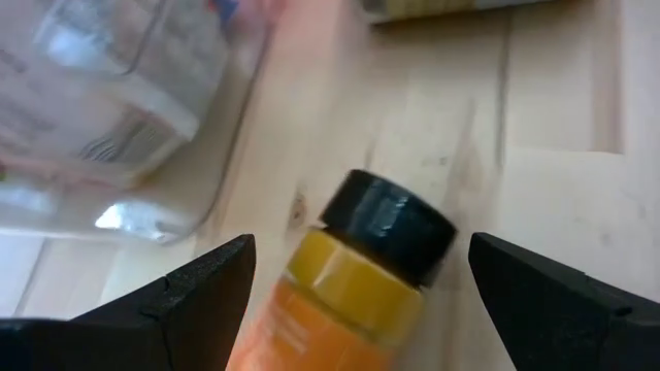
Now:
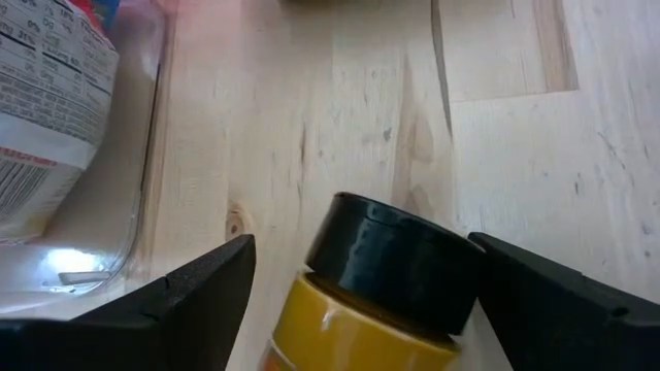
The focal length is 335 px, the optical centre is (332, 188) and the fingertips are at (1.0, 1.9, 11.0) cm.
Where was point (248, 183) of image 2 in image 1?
[314, 179]
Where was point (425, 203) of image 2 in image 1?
[465, 224]
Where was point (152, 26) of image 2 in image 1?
[254, 31]
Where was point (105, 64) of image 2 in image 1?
[221, 59]
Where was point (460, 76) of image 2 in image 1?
[518, 125]
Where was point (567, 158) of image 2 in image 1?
[602, 209]
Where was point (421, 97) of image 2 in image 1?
[478, 136]
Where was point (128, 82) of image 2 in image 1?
[229, 76]
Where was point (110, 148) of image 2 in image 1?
[204, 127]
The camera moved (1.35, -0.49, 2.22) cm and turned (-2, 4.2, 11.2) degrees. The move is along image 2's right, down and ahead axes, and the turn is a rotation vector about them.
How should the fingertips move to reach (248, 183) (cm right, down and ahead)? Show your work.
Match in image 1: (314, 179)
Lens distortion: small
With the camera's turn undone = (314, 179) rotated by (2, -4.2, -11.2) degrees = (287, 173)
Parallax in x = 287 - 248 = 39 px
Pixels from centre = 287 - 332 = -45 px
Depth = (focal length × move right - pixels from centre × move ahead) / parallax = (335 × 1.35 - (-45) × 2.22) / 39 = (452.25 - (-99.9)) / 39 = 552.15 / 39 = 14.2 cm
Right of the camera = (x - centre x) × depth / focal length = (248 - 332) × 14.2 / 335 = -3.6 cm
Down from the camera = (y - centre y) × depth / focal length = (183 - 188) × 14.2 / 335 = -0.2 cm
From the fingertips = (right, down, depth) - fingertips = (-3.6, -0.2, 14.2) - (1.0, 1.9, 11.0) = (-4.6, -2.1, 3.2) cm
Between the fingers? no
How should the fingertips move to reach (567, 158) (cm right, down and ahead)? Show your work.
Match in image 1: (602, 209)
Lens distortion: small
With the camera's turn undone = (602, 209) rotated by (2, -4.2, -11.2) degrees = (562, 149)
Parallax in y = 149 - 158 = -9 px, too small to triangulate
Depth ≈ 11.4 cm
Right of the camera = (x - centre x) × depth / focal length = (567 - 332) × 11.4 / 335 = 8.0 cm
Down from the camera = (y - centre y) × depth / focal length = (158 - 188) × 11.4 / 335 = -1.0 cm
From the fingertips = (right, down, depth) - fingertips = (8.0, -1.0, 11.4) - (1.0, 1.9, 11.0) = (7.0, -2.9, 0.4) cm
Between the fingers? no
